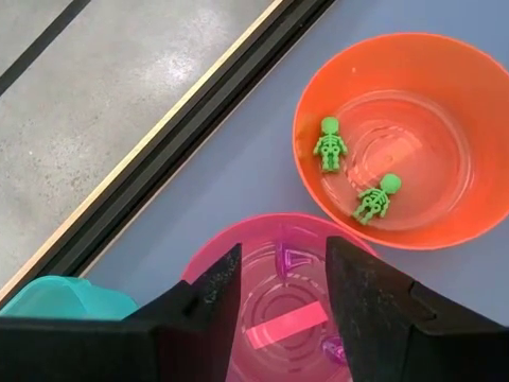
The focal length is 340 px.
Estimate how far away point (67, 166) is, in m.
1.22
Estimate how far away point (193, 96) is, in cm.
23.4
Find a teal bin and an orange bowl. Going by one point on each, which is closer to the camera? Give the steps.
Teal bin: at (55, 297), depth ≈ 17.3 cm
Orange bowl: at (425, 101), depth ≈ 21.6 cm
Depths: 17.3 < 21.6
Answer: teal bin
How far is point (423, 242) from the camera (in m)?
0.17
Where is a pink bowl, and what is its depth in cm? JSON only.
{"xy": [291, 353], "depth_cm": 20.0}
